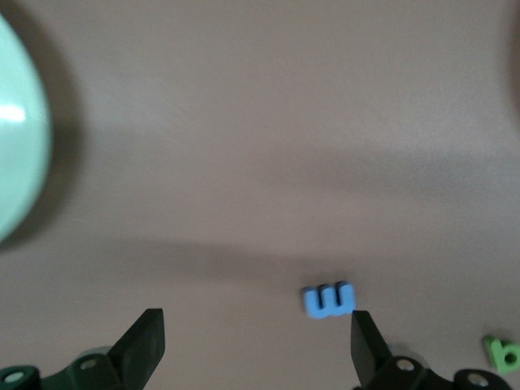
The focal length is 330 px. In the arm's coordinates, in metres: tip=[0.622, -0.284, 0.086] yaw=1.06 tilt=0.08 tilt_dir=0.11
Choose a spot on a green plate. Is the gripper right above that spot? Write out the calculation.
Green plate: pixel (26, 135)
Spot straight below the gripper: (259, 266)
Offset right in the picture ≈ -0.154 m
Offset up in the picture ≈ 0.101 m
Picture right, in the arm's axes = (cos(yaw), sin(yaw)) = (cos(1.06), sin(1.06)) = (0.489, 0.872)
Picture up, in the arm's axes = (-sin(yaw), cos(yaw)) = (-0.872, 0.489)
Move = offset right × picture right + offset up × picture up = -0.154 × (0.489, 0.872) + 0.101 × (-0.872, 0.489) = (-0.163, -0.085) m
Target = tip + move = (0.622, -0.284) + (-0.163, -0.085) = (0.459, -0.369) m
Length of the move = √((-0.163)² + (-0.085)²) = 0.184 m
Lined up (within 0.02 m)? 0.184 ≥ 0.02, so no
